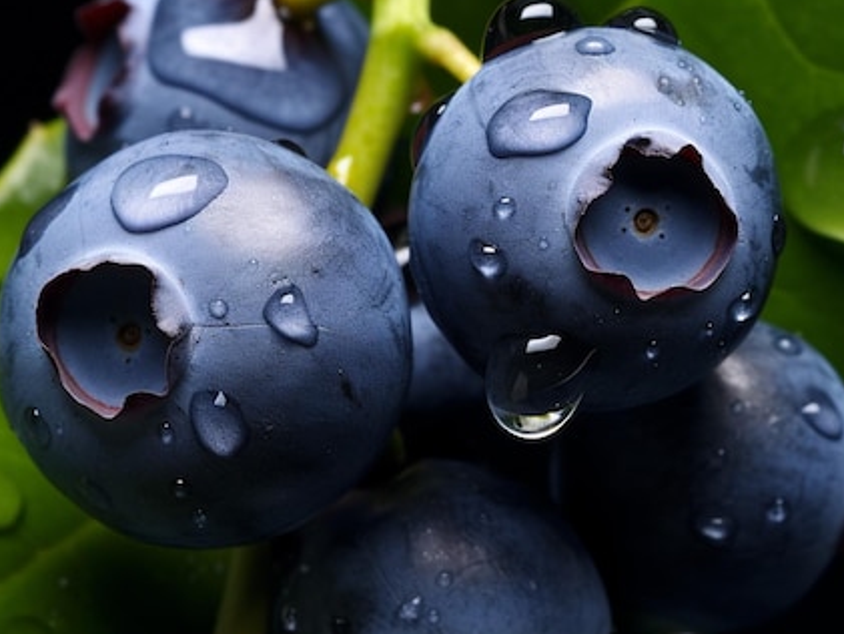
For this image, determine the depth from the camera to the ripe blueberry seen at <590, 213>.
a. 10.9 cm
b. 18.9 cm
a
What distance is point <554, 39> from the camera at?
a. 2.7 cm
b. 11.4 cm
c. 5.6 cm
b
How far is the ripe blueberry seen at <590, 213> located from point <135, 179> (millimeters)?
18 mm.
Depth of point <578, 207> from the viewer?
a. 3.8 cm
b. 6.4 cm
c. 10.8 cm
c
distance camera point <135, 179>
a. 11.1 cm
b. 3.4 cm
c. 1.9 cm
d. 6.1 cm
a
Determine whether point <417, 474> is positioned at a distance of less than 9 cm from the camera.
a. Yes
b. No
b
